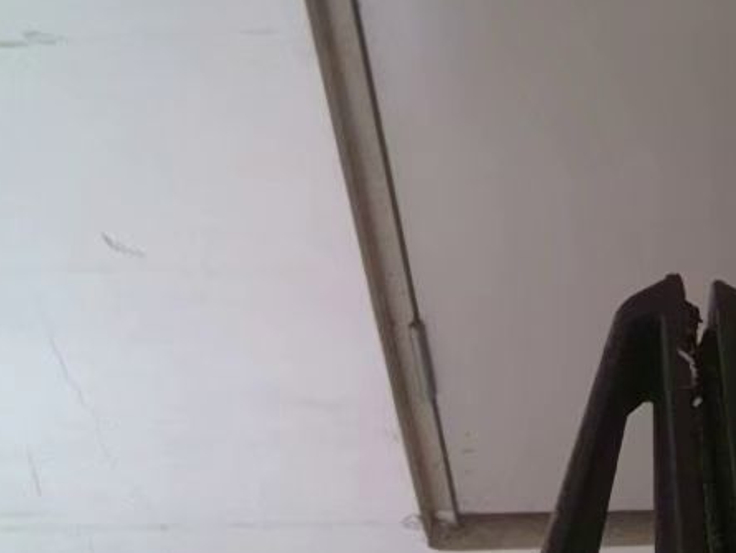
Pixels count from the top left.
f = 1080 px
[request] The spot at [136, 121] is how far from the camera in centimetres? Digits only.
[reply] 100.8
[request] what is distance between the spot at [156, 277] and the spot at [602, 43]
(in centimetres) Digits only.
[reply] 48.8
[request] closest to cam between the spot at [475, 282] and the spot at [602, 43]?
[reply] spot at [602, 43]
